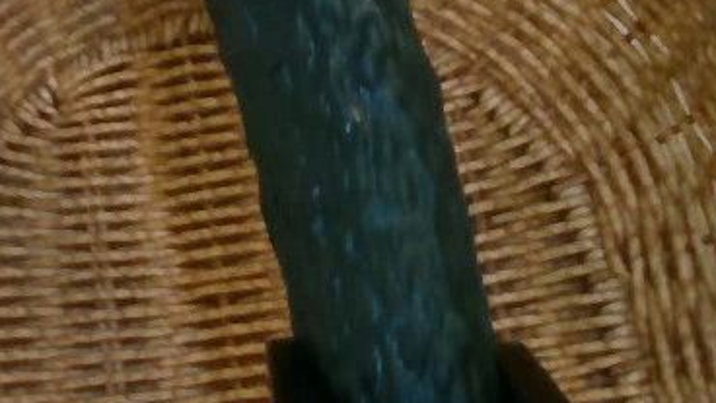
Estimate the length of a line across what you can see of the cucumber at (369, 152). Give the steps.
Actual size ≈ 2.7 cm
Edges: (260, 181), (446, 132)
Size in pixels = sqrt((446 - 260)^2 + (181 - 132)^2) = 192 px
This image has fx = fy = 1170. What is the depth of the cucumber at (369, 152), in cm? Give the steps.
Depth = focal length * actual size / size in pixels = 1170 * 2.7 / 192 = 16.5 cm
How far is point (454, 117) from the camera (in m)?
0.291
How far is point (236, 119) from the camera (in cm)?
30.2
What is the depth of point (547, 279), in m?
0.275
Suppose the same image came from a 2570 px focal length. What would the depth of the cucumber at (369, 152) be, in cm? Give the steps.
Depth = focal length * actual size / size in pixels = 2570 * 2.7 / 192 = 36.1 cm
